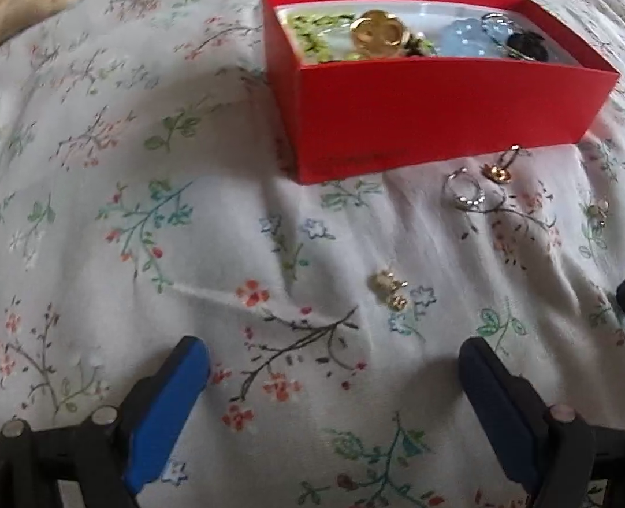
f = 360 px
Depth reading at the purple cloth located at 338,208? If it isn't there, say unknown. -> unknown
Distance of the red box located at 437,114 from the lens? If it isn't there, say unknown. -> Approximately 12.7 cm.
